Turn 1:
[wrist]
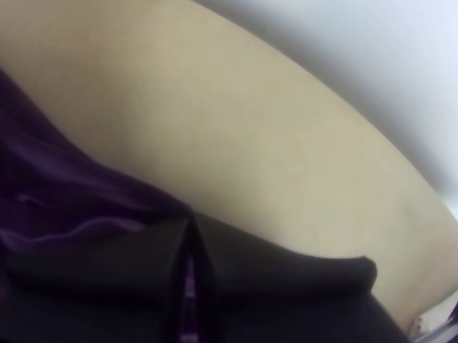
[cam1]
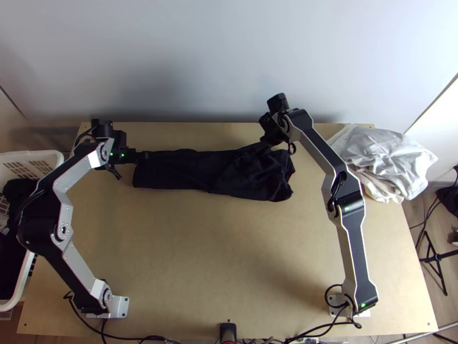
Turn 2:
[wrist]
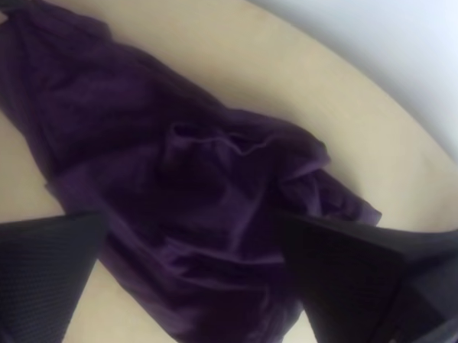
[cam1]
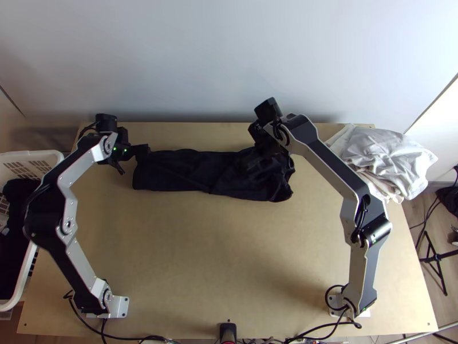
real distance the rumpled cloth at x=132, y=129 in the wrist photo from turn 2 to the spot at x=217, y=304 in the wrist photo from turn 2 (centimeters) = 17.0
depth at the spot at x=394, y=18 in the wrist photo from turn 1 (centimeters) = 19.0
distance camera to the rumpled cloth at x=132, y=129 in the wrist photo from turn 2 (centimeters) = 22.9
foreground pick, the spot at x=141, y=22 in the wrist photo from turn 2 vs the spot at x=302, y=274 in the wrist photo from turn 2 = spot at x=302, y=274 in the wrist photo from turn 2
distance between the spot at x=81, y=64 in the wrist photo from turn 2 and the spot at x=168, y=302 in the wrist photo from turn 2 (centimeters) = 25.4
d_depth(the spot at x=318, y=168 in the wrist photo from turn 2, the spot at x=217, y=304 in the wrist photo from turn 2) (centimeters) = 5.6
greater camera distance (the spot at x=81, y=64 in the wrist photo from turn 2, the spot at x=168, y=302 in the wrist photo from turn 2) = spot at x=81, y=64 in the wrist photo from turn 2
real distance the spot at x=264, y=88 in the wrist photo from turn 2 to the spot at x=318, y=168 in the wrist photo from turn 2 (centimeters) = 10.3
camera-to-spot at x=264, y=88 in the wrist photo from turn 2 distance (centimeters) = 27.1
